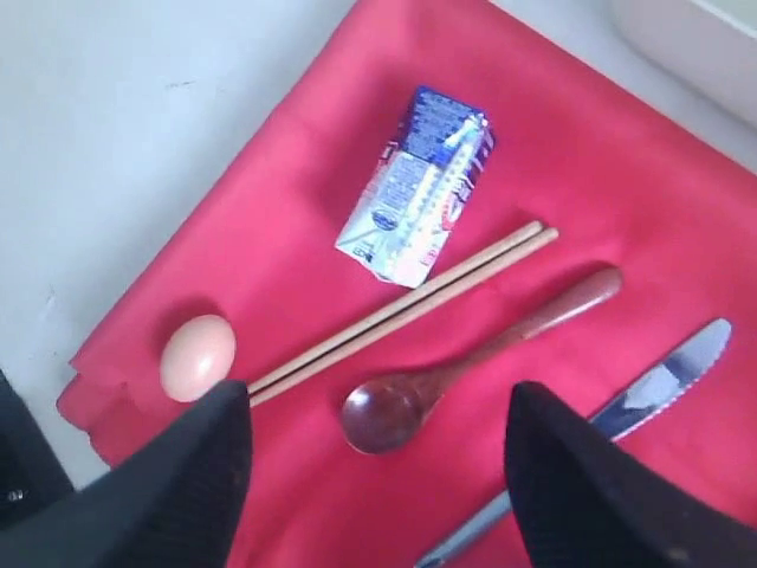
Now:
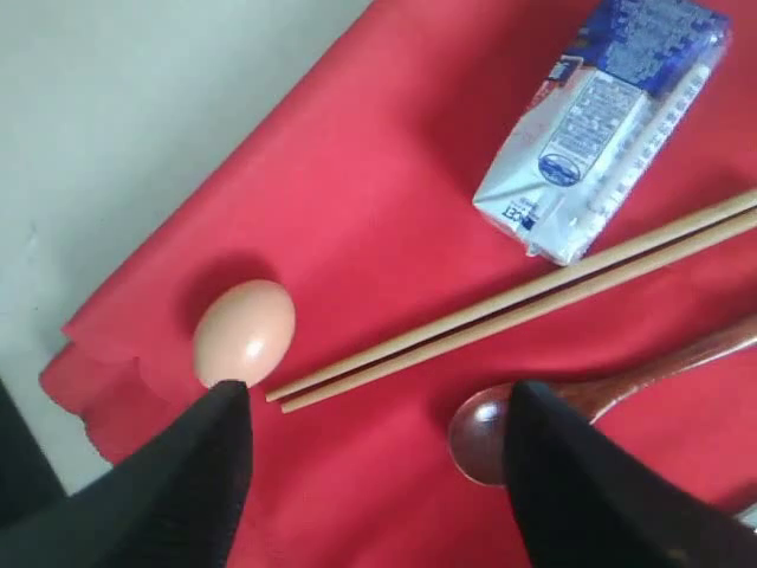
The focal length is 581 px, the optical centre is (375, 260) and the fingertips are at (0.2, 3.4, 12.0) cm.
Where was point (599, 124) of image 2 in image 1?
[405, 187]
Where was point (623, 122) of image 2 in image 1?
[420, 185]
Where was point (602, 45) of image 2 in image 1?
[405, 135]
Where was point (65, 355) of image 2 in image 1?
[74, 384]
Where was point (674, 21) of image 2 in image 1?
[447, 116]
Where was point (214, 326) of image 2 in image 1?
[174, 351]
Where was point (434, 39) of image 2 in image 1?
[317, 133]
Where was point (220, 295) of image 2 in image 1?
[179, 329]
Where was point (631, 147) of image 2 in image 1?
[426, 201]
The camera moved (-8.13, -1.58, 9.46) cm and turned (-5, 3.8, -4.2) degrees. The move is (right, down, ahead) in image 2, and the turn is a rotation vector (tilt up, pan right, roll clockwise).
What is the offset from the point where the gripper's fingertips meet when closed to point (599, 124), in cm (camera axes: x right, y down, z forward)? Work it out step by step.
In image 1: (405, 187)
Lens distortion: small
Without the rotation = (405, 187) rotated by (5, -3.8, 4.2) degrees = (374, 136)
Shift in x = 374 - 599 = -225 px
Pixels from centre = 374 - 375 = -1 px
Depth = (focal length × move right - pixels from centre × move ahead) / shift = (581 × (-8.13) - (-1) × 9.46) / (-225) = (-4723.53 - (-9.46)) / (-225) = -4714.07 / (-225) = 21.0 cm
Right of the camera ≈ 7.9 cm
Down from the camera ≈ -4.9 cm
Offset = (right, down, depth) - fingertips = (7.9, -4.9, 21.0) - (0.2, 3.4, 12.0) = (7.7, -8.3, 9.0) cm
Between the fingers? no
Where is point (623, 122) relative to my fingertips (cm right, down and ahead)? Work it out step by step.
In image 1: (420, 185)
Lens distortion: small
Without the rotation = (420, 185) rotated by (5, -3.8, 4.2) degrees = (389, 135)
Shift in x = 389 - 623 = -234 px
Pixels from centre = 389 - 375 = 14 px
Depth = (focal length × move right - pixels from centre × move ahead) / shift = (581 × (-8.13) - 14 × 9.46) / (-234) = (-4723.53 - 132.44) / (-234) = -4855.97 / (-234) = 20.8 cm
Right of the camera = (x - centre x) × depth / focal length = (623 - 375) × 20.8 / 581 = 8.9 cm
Down from the camera = (y - centre y) × depth / focal length = (122 - 260) × 20.8 / 581 = -4.9 cm
Offset = (right, down, depth) - fingertips = (8.9, -4.9, 20.8) - (0.2, 3.4, 12.0) = (8.7, -8.3, 8.8) cm
Between the fingers? no
